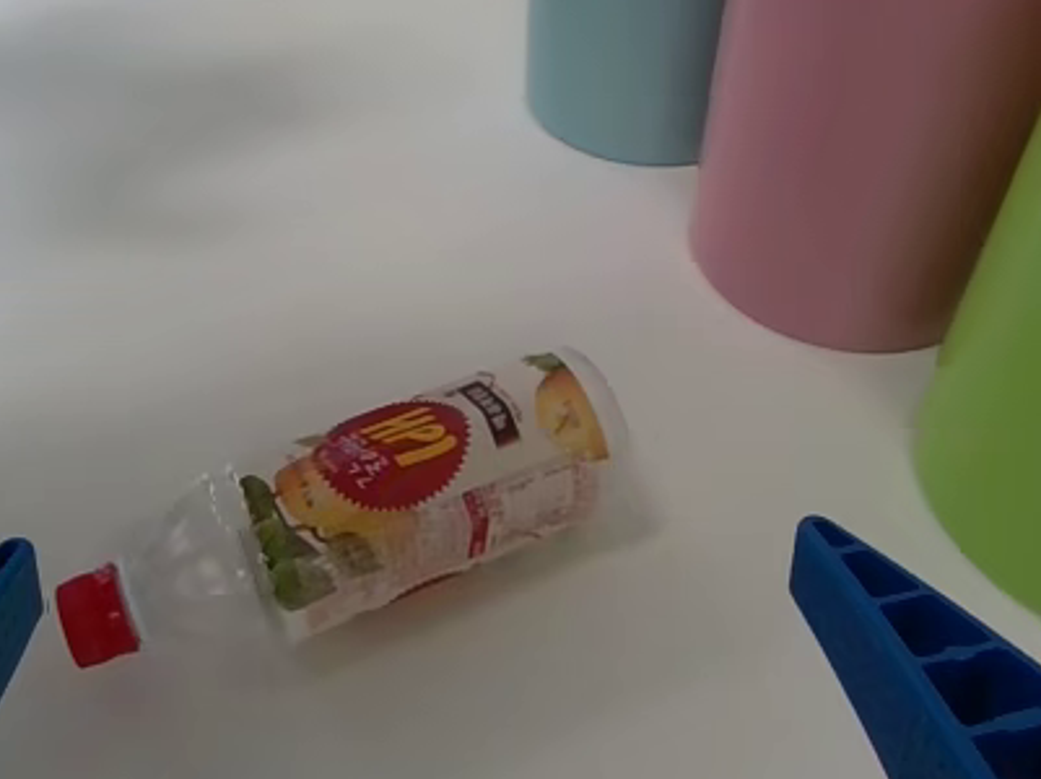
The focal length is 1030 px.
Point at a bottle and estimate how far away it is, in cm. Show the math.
Location: (362, 512)
Edges: (66, 633), (619, 409)
Size in pixels = sqrt((619 - 66)^2 + (633 - 409)^2) = 597 px
Physical size ≈ 20.8 cm
Distance from the camera = focal length * physical size / size in pixels = 1030 * 20.8 / 597 = 35.9 cm
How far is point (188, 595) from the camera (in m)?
0.346
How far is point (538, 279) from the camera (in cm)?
51.9
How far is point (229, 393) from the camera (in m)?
0.468
